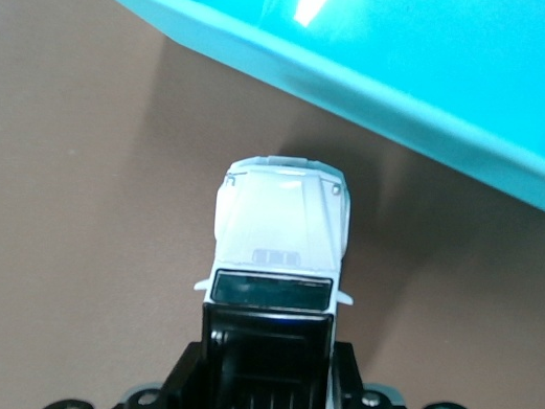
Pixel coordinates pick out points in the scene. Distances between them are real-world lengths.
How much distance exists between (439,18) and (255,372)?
0.18m

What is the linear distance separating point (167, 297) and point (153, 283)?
10 millimetres

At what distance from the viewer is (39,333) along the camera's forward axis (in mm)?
223

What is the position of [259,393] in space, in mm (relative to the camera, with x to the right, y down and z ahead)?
(-4, 61, 129)

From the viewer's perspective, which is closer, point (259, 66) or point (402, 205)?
point (259, 66)

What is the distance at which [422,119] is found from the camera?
10.0 centimetres

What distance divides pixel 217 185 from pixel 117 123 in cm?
6.0

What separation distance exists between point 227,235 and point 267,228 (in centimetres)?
1.4

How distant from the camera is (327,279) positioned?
135mm

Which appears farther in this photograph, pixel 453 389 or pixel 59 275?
pixel 59 275

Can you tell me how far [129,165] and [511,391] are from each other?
0.23m

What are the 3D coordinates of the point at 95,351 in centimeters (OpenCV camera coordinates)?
(-9.4, 7.9, 21.9)

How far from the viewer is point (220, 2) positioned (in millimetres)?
201

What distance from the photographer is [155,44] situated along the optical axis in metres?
0.21

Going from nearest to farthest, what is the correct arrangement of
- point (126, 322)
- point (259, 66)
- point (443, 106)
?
point (259, 66) → point (443, 106) → point (126, 322)

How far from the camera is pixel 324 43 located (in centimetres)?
19.5

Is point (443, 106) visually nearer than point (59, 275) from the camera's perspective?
Yes

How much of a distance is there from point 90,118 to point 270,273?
0.14m

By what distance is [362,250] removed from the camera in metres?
0.20

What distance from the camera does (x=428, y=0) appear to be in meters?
0.19

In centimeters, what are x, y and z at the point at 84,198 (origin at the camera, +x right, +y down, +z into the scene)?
(-9.7, -0.3, 21.6)

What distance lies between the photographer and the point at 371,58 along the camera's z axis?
0.19m

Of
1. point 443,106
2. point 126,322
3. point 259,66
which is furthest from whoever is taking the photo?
point 126,322
